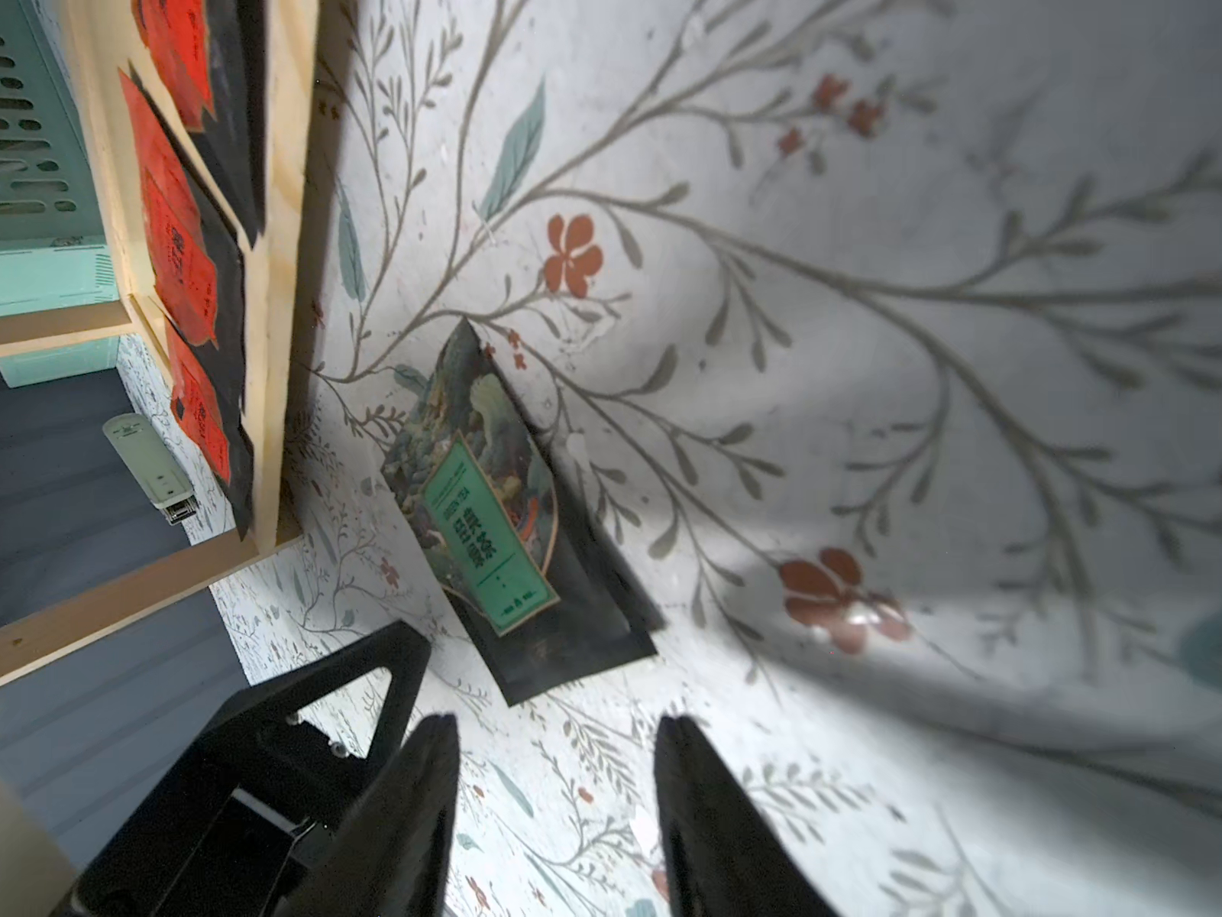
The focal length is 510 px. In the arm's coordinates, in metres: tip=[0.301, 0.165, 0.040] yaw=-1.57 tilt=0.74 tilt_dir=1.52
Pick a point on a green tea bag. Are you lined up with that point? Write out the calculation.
Green tea bag: at (509, 540)
Going straight down, the gripper lands at: (664, 637)
Error right in the picture ≈ -0.045 m
Error up in the picture ≈ 0.007 m
Picture right, in the arm's axes = (cos(yaw), sin(yaw)) = (cos(-1.57), sin(-1.57)) = (0.001, -1.000)
Picture up, in the arm's axes = (-sin(yaw), cos(yaw)) = (1.000, 0.001)
Move = error right · picture right + error up · picture up = -0.045 · (0.001, -1.000) + 0.007 · (1.000, 0.001) = (0.007, 0.045) m
Goal = tip + move = (0.301, 0.165) + (0.007, 0.045) = (0.308, 0.210) m
Length of the move = √(0.007² + 0.045²) = 0.046 m
Lined up (within 0.02 m)? 0.046 ≥ 0.02, so no
